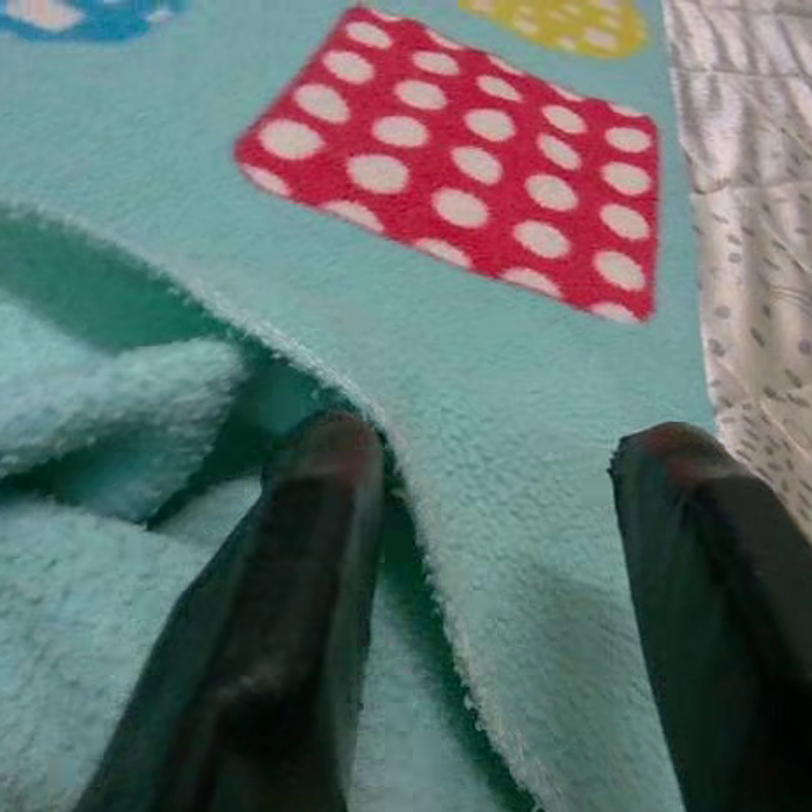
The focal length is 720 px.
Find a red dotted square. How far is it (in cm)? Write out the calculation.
Location: (459, 178)
Endpoints: (289, 85), (657, 231)
Size in pixels = √((657 - 289)² + (231 - 85)²) = 396 px
True size ≈ 13.5 cm
Depth = focal length · true size / size in pixels = 720 · 13.5 / 396 = 24.5 cm
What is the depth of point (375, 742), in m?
0.094
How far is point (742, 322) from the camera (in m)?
0.239
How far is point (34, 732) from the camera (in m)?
0.086
